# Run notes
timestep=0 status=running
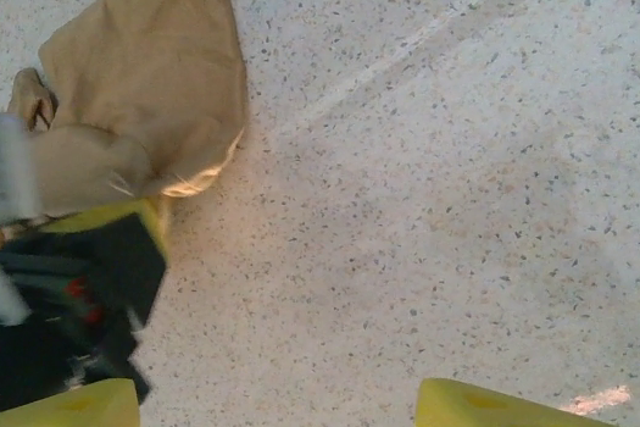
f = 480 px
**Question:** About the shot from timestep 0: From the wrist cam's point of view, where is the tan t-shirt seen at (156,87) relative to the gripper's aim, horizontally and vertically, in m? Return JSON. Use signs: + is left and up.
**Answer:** {"left_m": 0.076, "up_m": 0.015}

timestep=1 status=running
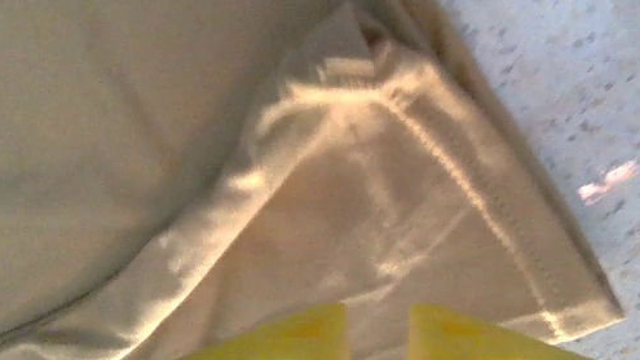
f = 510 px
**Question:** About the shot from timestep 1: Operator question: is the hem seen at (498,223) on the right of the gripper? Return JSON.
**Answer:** {"estimate": true}

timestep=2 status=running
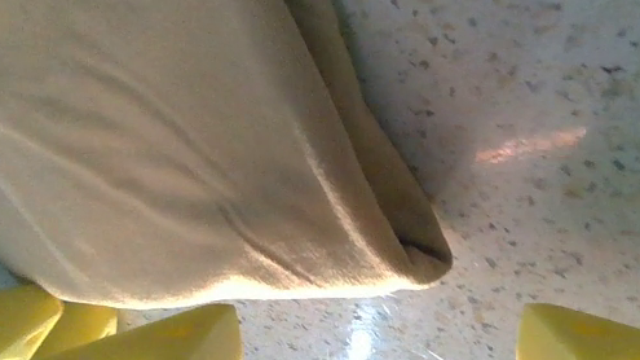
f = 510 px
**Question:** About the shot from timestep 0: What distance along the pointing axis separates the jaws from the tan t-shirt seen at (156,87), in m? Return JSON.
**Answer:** {"estimate_m": 0.252}

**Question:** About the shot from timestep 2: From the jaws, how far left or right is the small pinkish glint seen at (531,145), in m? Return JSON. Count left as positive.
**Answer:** {"left_m": -0.028}

